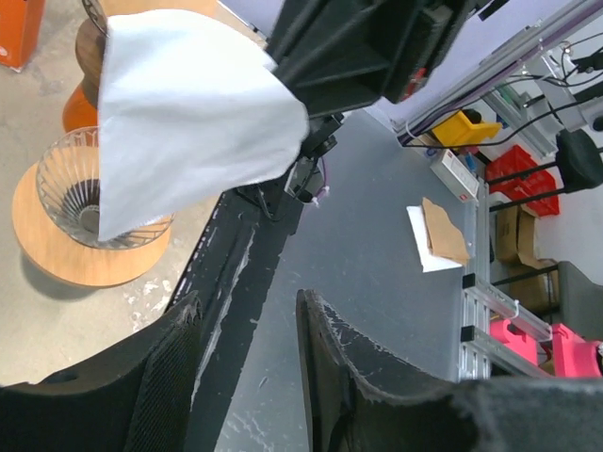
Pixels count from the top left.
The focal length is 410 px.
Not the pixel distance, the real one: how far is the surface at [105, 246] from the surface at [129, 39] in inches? 8.3
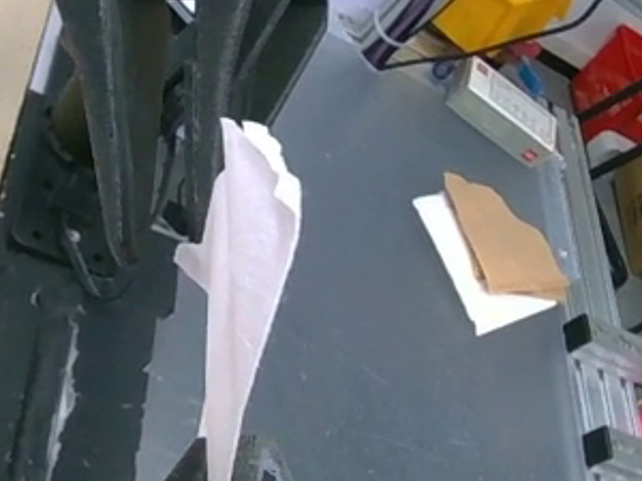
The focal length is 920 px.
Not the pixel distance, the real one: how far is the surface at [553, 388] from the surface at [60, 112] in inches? 18.3
